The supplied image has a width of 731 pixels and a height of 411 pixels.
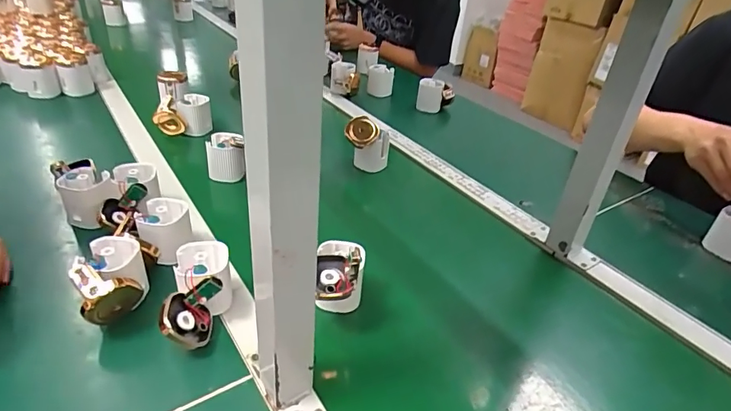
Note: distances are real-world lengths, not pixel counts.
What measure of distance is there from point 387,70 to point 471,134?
0.865 feet

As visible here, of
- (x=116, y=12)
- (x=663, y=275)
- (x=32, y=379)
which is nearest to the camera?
(x=32, y=379)

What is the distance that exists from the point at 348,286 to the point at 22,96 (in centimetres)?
95.7

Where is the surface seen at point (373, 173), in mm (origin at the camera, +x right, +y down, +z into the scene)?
(15, -59, 839)

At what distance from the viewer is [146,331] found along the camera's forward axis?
1.581ft

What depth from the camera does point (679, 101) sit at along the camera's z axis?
84.0 cm

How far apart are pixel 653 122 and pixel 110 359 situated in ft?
2.824

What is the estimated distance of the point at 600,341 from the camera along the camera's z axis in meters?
0.574

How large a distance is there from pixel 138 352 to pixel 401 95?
0.853 m

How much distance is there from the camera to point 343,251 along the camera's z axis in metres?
0.524

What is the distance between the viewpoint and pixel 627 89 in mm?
523

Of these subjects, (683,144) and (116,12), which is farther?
(116,12)

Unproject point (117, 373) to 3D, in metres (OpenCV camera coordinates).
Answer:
(-0.243, 0.165, 0.450)

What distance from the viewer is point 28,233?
44.44 inches

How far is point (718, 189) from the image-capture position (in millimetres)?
673

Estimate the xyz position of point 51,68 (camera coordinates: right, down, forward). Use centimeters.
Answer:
(-66.6, -28.9, 97.1)

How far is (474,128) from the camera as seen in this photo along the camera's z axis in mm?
1137

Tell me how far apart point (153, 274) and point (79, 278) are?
0.390 ft

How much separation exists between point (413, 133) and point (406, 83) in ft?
0.409

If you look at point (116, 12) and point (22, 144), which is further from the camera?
point (116, 12)

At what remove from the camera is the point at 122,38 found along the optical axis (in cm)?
167.4

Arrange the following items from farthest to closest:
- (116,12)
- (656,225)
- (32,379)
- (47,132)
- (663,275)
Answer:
(116,12), (47,132), (656,225), (663,275), (32,379)

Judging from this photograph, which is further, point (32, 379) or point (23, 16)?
point (23, 16)
